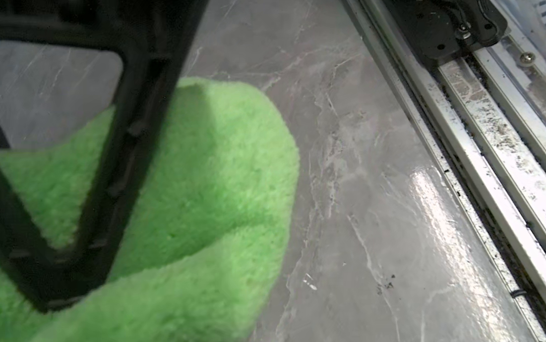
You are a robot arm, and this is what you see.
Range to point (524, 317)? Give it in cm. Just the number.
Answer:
21.9
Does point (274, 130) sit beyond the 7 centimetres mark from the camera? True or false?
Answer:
True
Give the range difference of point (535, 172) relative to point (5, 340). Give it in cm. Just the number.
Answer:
18.1
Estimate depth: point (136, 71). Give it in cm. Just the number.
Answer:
6.9
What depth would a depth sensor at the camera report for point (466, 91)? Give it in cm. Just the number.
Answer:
29.2
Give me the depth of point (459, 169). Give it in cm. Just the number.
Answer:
27.6
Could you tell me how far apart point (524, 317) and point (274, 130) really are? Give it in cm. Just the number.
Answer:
23.0
